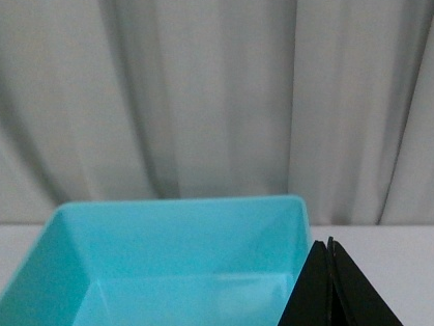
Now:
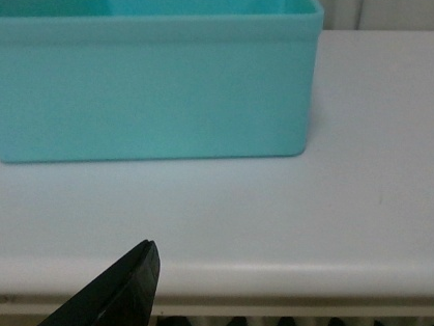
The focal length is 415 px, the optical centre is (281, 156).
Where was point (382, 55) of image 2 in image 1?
hidden
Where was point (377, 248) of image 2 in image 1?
out of view
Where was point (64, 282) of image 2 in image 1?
out of view
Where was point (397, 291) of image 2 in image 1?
out of view
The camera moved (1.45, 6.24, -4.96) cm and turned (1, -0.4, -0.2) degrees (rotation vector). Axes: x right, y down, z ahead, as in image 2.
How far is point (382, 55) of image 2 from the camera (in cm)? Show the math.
Same point in image 1: hidden, so can't triangulate
Estimated depth ≈ 57.9 cm
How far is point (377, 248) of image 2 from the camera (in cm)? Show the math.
Same point in image 1: out of view, so can't triangulate
Estimated depth ≈ 26.7 cm
